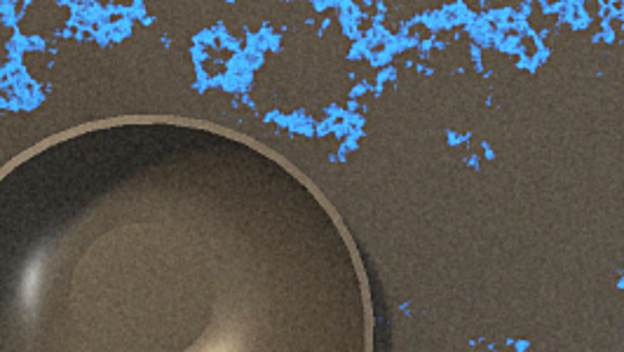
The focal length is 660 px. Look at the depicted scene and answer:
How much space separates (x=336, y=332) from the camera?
261 mm

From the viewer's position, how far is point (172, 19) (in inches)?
10.70

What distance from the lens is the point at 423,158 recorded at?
310mm

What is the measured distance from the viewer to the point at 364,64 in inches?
11.71

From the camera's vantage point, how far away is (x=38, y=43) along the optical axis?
25.7 cm

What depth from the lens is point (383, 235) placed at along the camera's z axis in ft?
1.014

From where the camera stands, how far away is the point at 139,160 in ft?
0.831

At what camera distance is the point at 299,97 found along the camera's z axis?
0.955ft
